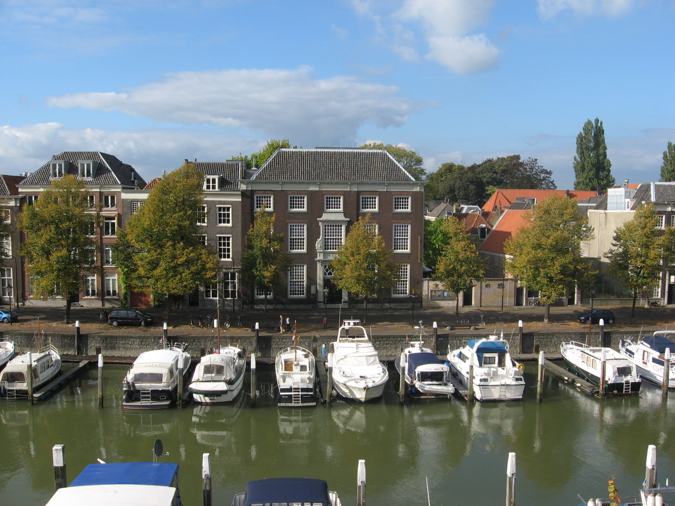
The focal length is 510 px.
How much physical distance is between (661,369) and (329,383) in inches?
781

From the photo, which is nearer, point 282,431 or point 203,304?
point 282,431

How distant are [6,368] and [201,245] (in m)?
14.0

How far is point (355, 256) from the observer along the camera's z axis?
1476 inches

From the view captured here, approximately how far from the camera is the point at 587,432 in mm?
24688

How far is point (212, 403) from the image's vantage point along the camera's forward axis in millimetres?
26812

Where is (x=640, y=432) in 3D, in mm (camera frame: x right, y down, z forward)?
(14752, 8728, 24797)

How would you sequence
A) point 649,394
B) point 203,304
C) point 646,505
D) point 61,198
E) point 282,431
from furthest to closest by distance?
point 203,304, point 61,198, point 649,394, point 282,431, point 646,505

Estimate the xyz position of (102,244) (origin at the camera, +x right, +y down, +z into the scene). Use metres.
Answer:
(-20.71, -0.71, 44.91)

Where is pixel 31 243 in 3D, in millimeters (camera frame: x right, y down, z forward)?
(-21941, -652, 36469)

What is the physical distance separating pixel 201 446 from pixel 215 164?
92.6 ft

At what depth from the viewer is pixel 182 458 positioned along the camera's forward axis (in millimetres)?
21578

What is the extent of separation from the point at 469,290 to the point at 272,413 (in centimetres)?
2234

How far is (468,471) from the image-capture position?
20.8 metres

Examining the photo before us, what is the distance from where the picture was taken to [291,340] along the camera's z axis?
34.1 meters

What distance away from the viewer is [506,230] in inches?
2148

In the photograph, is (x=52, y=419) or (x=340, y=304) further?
(x=340, y=304)

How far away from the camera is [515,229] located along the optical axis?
5303 centimetres

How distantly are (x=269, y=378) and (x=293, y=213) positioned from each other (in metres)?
16.9

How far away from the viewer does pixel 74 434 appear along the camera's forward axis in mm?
23703

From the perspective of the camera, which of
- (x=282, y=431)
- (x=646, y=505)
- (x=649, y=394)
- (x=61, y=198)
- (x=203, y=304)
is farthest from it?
(x=203, y=304)

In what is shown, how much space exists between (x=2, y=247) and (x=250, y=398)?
1069 inches

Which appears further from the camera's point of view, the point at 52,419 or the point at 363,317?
the point at 363,317
